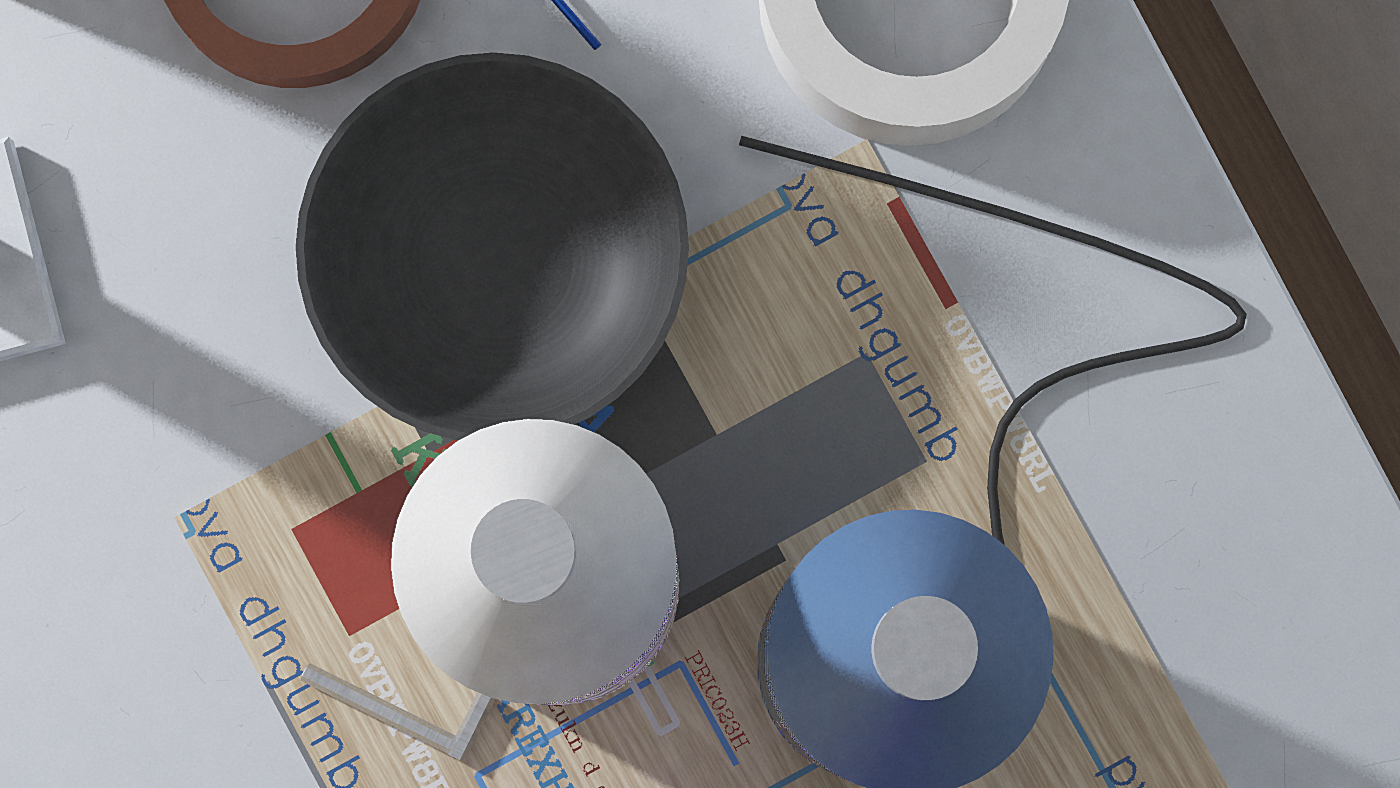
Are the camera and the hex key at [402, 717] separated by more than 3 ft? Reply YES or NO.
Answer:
YES
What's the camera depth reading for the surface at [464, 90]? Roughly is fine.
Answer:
5 ft
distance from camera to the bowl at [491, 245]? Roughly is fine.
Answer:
5 ft
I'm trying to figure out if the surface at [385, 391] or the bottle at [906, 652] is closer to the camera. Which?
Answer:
The bottle at [906, 652]
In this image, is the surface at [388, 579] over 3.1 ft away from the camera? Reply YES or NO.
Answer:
YES
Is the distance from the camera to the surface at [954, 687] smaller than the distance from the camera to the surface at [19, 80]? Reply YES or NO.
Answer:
YES
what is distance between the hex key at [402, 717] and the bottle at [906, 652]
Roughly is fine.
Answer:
1 ft
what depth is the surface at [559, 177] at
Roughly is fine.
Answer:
5 ft
